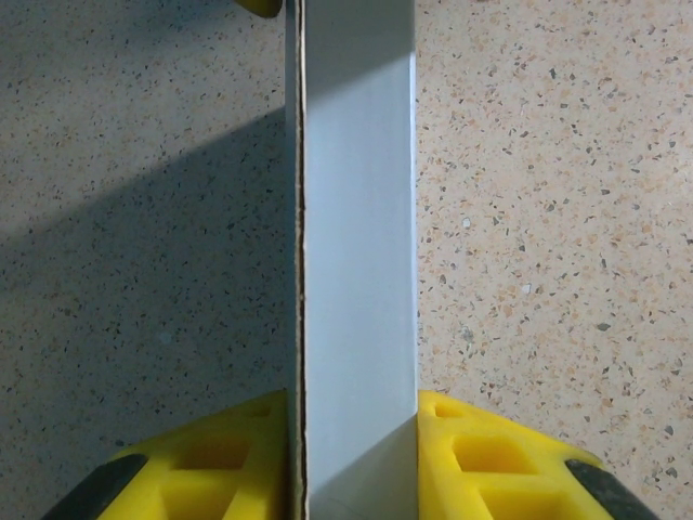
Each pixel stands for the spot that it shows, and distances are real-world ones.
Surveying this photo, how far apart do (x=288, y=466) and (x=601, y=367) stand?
16.5 cm

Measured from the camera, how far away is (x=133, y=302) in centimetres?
24.5

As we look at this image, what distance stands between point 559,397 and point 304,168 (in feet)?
0.559

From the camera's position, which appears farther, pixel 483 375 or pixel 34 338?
pixel 34 338

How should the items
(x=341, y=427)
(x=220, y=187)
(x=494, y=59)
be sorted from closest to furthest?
(x=341, y=427) → (x=494, y=59) → (x=220, y=187)

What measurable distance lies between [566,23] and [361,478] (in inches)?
9.19

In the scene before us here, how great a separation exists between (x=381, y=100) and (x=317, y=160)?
1.7 centimetres

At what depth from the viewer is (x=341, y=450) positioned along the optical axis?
0.073 meters

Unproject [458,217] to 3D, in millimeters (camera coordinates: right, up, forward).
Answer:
(55, 21, 208)

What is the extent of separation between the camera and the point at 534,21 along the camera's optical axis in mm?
213

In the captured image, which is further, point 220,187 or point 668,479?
point 220,187

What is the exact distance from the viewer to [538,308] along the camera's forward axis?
0.194 m

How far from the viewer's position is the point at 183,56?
0.858 ft

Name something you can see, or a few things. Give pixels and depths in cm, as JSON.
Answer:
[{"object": "paper box", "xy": [357, 239], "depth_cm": 7.5}]

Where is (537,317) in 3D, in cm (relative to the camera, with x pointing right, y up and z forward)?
(8.8, -2.7, 19.3)

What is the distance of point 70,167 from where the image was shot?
270 mm

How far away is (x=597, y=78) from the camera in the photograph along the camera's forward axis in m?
0.202

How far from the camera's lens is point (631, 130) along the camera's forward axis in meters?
0.195
